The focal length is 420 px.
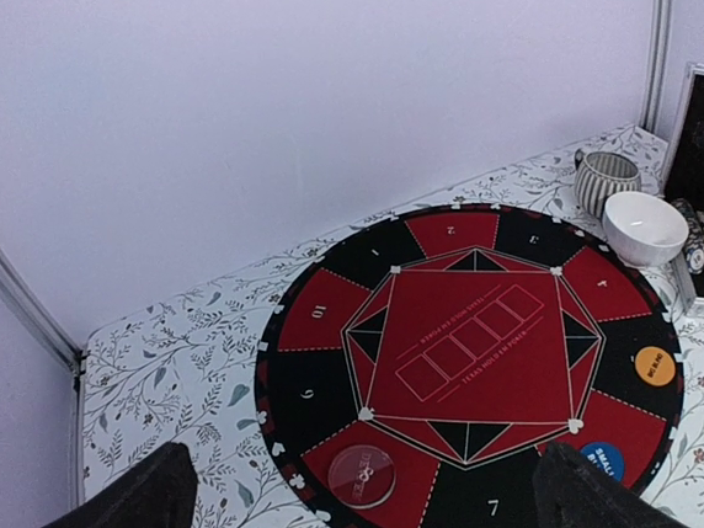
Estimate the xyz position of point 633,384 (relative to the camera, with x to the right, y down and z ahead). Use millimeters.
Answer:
(284, 124, 348)

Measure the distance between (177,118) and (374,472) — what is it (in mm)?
428

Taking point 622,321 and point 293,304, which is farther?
point 293,304

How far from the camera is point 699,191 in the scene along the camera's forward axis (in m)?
0.467

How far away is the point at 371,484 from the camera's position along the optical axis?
33.6 cm

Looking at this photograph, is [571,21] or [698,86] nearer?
[698,86]

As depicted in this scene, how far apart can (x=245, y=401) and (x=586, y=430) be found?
348mm

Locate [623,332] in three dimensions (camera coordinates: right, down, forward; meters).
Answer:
(0.299, 0.077, 0.394)

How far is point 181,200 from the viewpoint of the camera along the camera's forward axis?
50.0 centimetres

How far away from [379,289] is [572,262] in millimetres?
250

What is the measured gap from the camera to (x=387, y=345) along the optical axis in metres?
0.451

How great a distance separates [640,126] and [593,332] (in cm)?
63.8

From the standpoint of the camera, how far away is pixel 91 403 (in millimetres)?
453

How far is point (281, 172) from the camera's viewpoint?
533 mm

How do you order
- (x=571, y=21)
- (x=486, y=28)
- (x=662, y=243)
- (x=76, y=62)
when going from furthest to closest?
(x=571, y=21)
(x=486, y=28)
(x=662, y=243)
(x=76, y=62)

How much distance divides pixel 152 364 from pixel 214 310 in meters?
0.112

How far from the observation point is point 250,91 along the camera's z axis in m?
0.456

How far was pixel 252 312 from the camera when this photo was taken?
0.525 m

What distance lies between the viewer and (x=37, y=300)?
1.581 feet

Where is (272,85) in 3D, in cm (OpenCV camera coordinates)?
(-9.5, -21.1, 46.1)

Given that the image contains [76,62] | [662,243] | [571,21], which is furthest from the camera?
[571,21]

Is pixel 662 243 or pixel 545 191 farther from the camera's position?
pixel 545 191

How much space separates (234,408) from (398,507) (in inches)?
8.01
